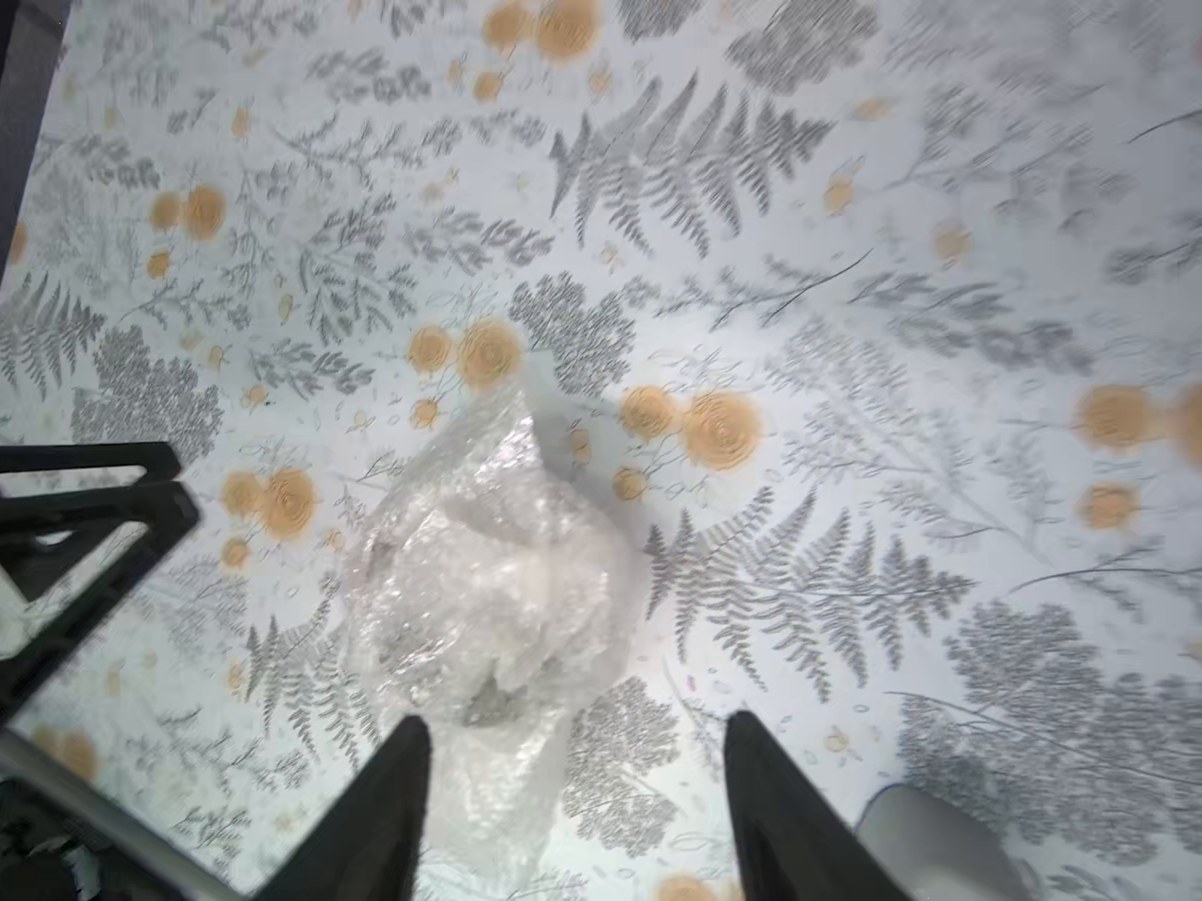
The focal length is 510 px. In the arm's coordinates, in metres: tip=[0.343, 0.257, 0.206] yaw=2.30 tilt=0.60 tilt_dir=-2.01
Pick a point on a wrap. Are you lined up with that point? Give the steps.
Wrap: pixel (490, 593)
Where the gripper would land if lowered vertically: (664, 584)
Gap right in the image ~ -0.075 m
Gap up in the image ~ 0.001 m
Image right, in the arm's axes = (cos(yaw), sin(yaw)) = (cos(2.30), sin(2.30)) = (-0.666, 0.746)
Image up, in the arm's axes = (-sin(yaw), cos(yaw)) = (-0.746, -0.666)
Move = gap right * image right + gap up * image up = -0.075 * (-0.666, 0.746) + 0.001 * (-0.746, -0.666) = (0.049, -0.057) m
Goal = tip + move = (0.343, 0.257) + (0.049, -0.057) = (0.392, 0.200) m
Distance to move = sqrt(0.049**2 + (-0.057)**2) = 0.075 m
Lined up (within 0.02 m)? 0.075 >= 0.02, so no
